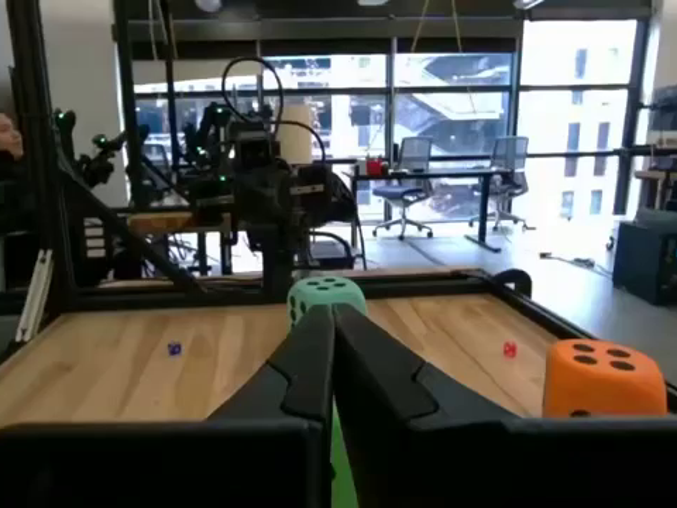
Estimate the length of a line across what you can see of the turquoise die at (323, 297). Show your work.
Real span ≈ 9.6 cm
Endpoints: (288, 303), (361, 292)
Span in pixels = √((361 − 288)² + (303 − 292)²) = 74 px
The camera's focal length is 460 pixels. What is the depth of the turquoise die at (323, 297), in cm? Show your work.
Distance = focal length × real span ÷ span in pixels = 460 × 9.6 ÷ 74 = 59.7 cm
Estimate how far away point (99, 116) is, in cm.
369.3
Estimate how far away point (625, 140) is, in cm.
468.2
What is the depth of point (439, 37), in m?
4.518
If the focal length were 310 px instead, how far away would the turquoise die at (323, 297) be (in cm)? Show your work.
Distance = focal length × real span ÷ span in pixels = 310 × 9.6 ÷ 74 = 40.2 cm
